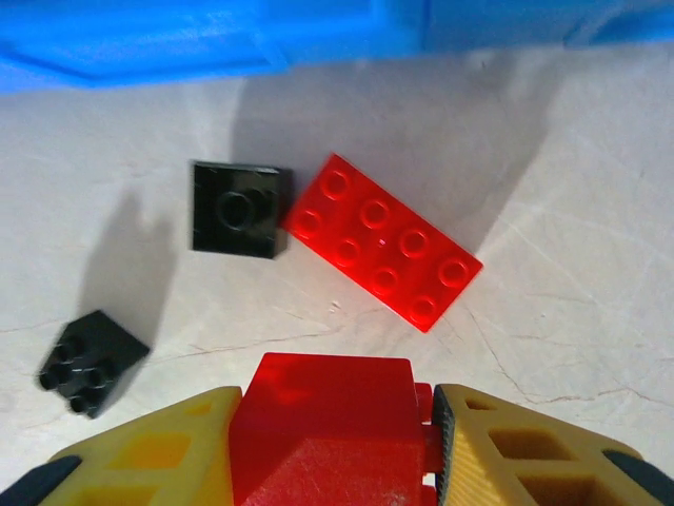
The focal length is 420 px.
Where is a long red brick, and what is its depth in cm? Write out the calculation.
Pixel: (384, 240)
Endpoints: (306, 188), (454, 299)
Apparent span = sqrt((454 - 306)^2 + (299 - 188)^2) = 185 px
True span: about 6.2 cm
Distance = focal length * true span / apparent span = 420 * 6.2 / 185 = 14.1 cm
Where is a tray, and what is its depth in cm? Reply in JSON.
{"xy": [211, 42], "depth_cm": 11.0}
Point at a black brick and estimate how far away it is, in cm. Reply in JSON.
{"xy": [240, 208], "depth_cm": 14.4}
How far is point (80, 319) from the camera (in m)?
0.173
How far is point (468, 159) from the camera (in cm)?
15.0
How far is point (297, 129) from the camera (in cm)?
15.7
